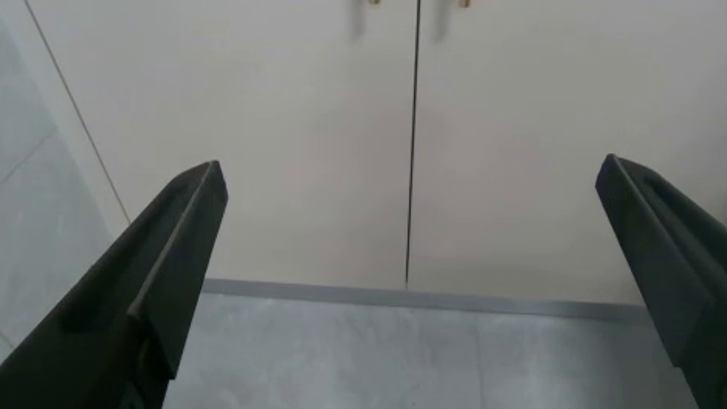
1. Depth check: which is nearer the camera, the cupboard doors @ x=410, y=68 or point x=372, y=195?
the cupboard doors @ x=410, y=68
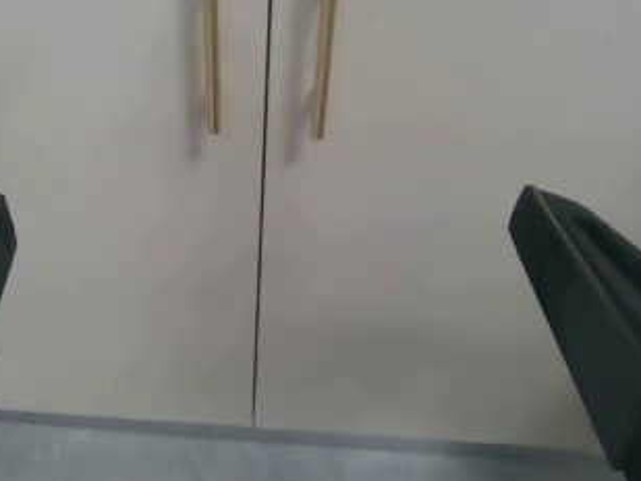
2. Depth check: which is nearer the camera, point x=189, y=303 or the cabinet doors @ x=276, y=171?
the cabinet doors @ x=276, y=171
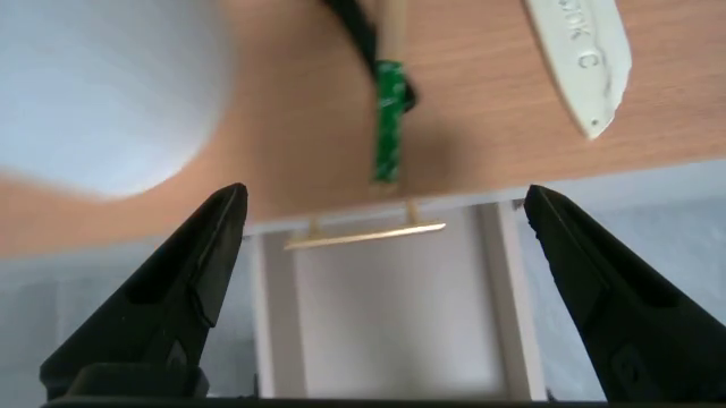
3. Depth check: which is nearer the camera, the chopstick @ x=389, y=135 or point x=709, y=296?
the chopstick @ x=389, y=135
